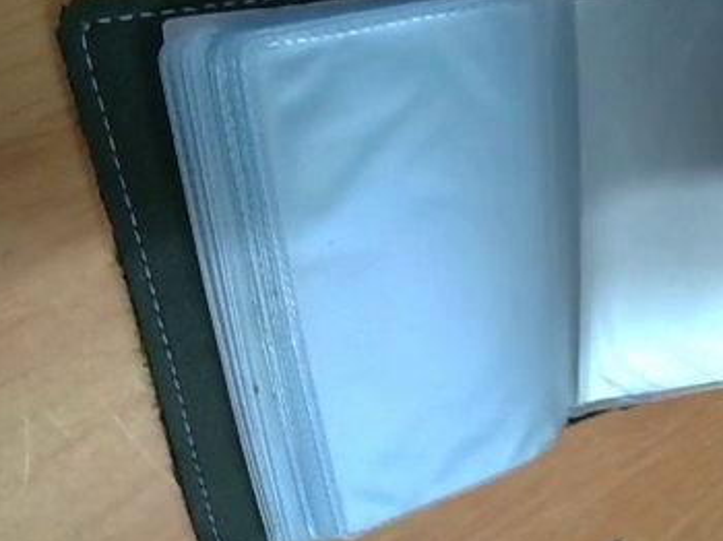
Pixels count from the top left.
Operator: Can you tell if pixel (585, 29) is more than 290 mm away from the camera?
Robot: No.
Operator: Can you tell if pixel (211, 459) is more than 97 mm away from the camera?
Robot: Yes.
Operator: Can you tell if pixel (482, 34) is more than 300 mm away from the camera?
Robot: No.
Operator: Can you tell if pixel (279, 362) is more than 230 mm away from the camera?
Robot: No.
